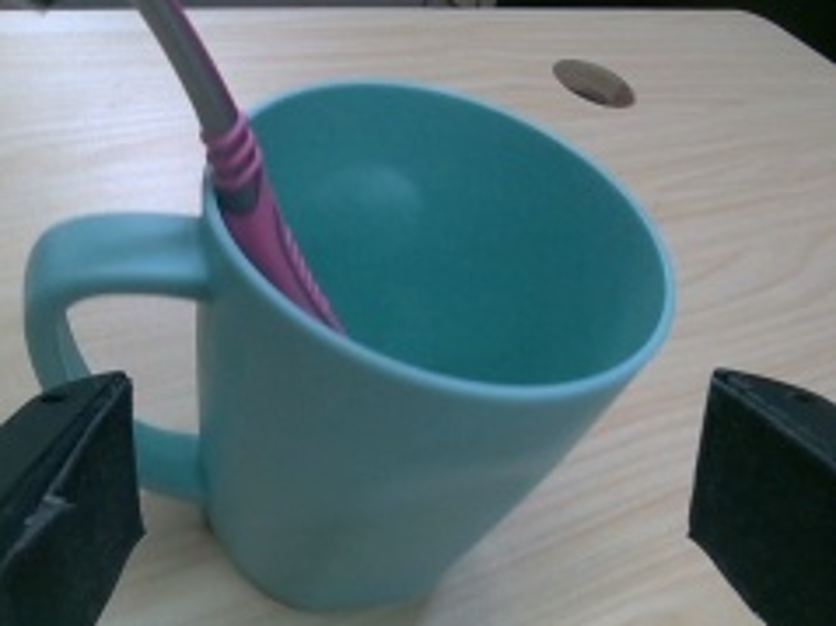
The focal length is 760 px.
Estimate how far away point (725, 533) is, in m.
0.089
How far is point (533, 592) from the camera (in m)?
0.205
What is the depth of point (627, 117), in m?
0.408
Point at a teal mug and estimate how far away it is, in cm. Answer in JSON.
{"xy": [386, 428], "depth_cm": 11.8}
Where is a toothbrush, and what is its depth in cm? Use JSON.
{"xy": [243, 194], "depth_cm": 12.2}
